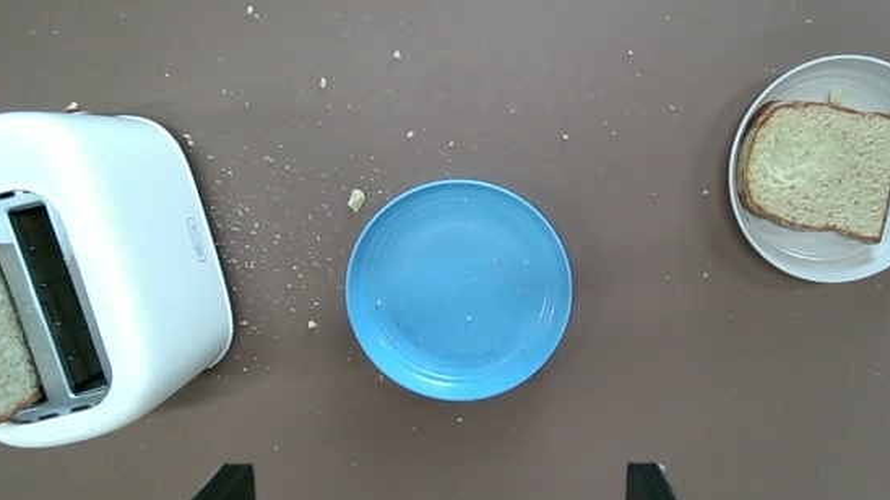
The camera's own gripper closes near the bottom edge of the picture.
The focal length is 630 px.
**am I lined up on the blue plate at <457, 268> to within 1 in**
Yes.

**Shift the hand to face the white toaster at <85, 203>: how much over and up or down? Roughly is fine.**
10 in to the left, then 3 in up.

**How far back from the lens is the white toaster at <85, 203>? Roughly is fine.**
Approximately 16 in.

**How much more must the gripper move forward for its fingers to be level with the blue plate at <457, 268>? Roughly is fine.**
Approximately 16 in.

